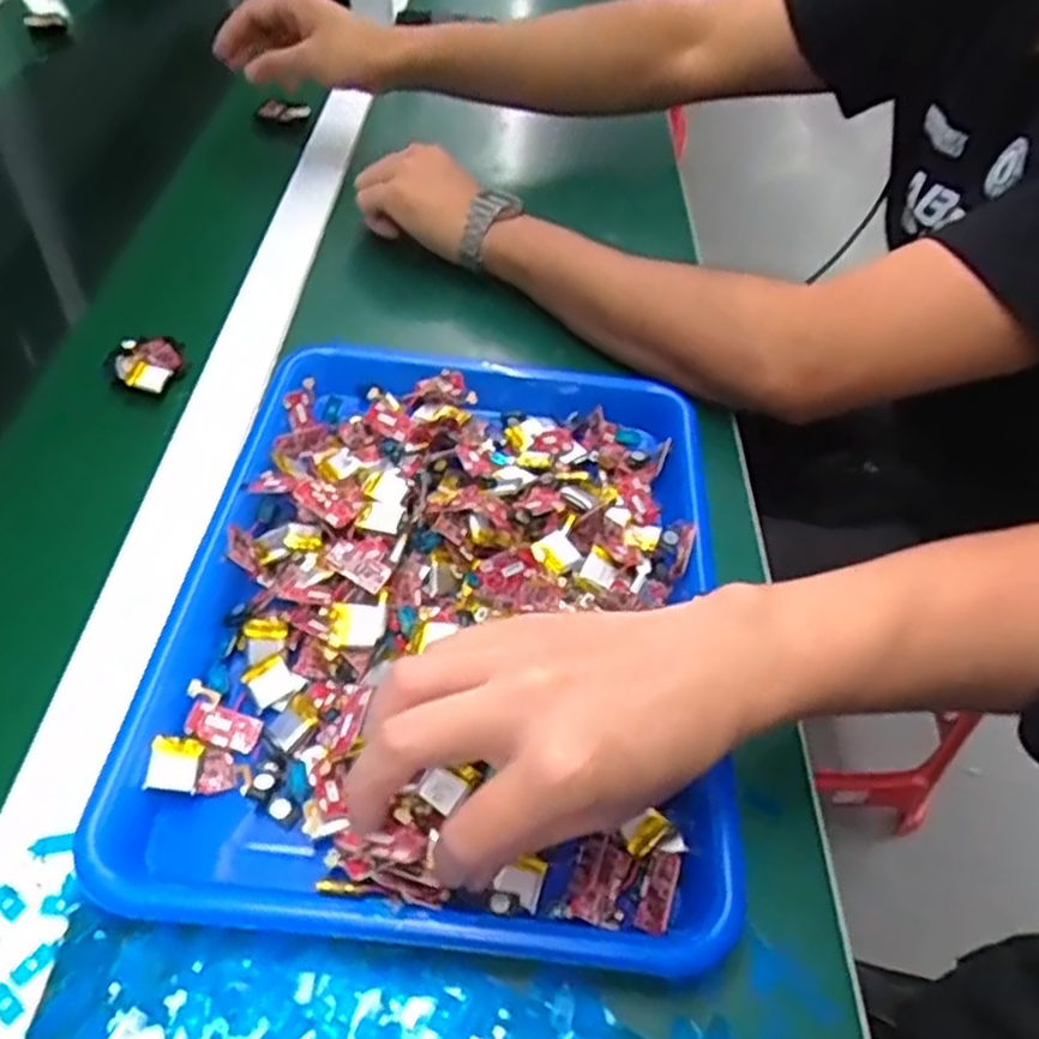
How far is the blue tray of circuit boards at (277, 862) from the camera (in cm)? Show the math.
Endpoints: (74, 837), (742, 837)
True span ≈ 32.7 cm
Span in the image = 742 - 74 = 668 px
Focal length ≈ 850 px
Depth = focal length × true span / span in the image = 850 × 32.7 / 668 = 41.6 cm
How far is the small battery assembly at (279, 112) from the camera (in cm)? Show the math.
Endpoints: (257, 109), (309, 116)
True span ≈ 4.9 cm
Span in the image = √((309 - 257)² + (116 - 109)²) = 52 px
Depth = focal length × true span / span in the image = 850 × 4.9 / 52 = 80.1 cm
